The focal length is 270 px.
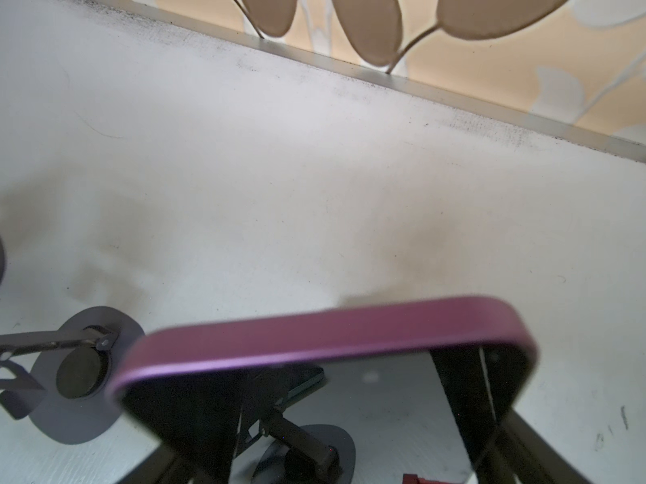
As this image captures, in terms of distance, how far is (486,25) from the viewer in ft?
0.682

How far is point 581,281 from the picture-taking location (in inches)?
7.38

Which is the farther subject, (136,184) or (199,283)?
(136,184)

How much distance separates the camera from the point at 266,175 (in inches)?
10.06

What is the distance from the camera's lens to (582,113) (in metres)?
0.227

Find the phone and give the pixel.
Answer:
(326, 331)

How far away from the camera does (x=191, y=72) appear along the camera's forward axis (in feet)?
1.003

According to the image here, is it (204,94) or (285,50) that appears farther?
(285,50)

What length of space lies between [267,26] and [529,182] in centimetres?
31.9

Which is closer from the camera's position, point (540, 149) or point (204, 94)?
point (540, 149)

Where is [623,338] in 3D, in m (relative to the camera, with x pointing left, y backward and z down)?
(-0.217, -0.173, 0.066)

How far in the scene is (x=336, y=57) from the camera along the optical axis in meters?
0.304

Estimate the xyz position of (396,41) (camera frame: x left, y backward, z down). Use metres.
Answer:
(-0.073, -0.257, -0.187)

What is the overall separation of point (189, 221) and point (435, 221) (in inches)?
8.35

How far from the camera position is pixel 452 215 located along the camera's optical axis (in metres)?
0.218

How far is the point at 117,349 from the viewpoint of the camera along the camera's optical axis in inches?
8.89

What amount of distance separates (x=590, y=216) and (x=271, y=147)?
0.934ft

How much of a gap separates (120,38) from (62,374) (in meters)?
0.331
